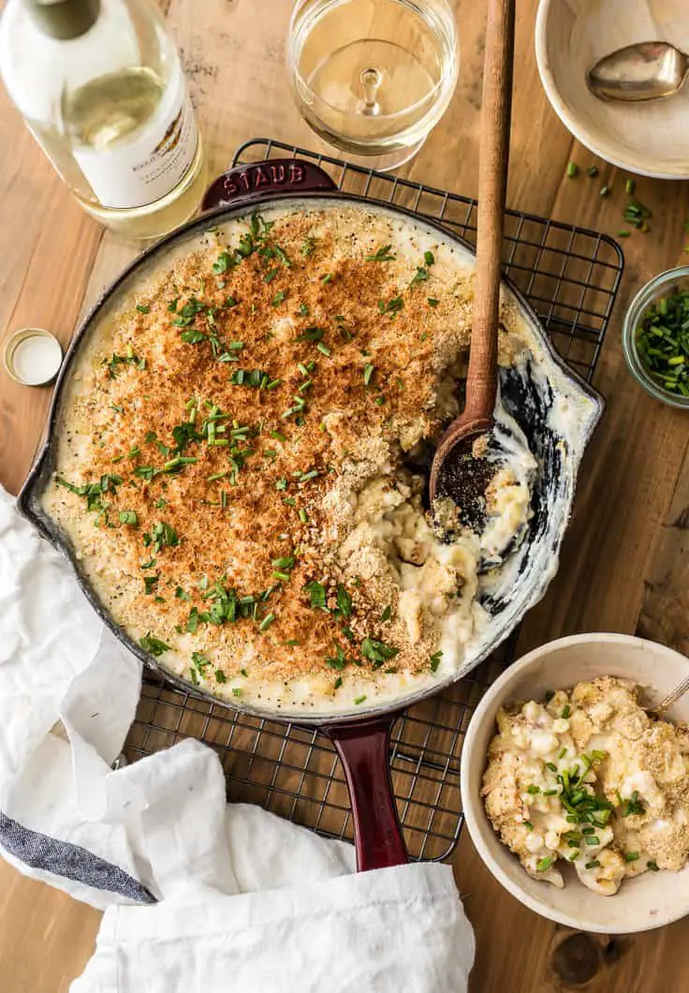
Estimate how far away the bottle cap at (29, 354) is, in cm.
81.0
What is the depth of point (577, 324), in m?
0.795
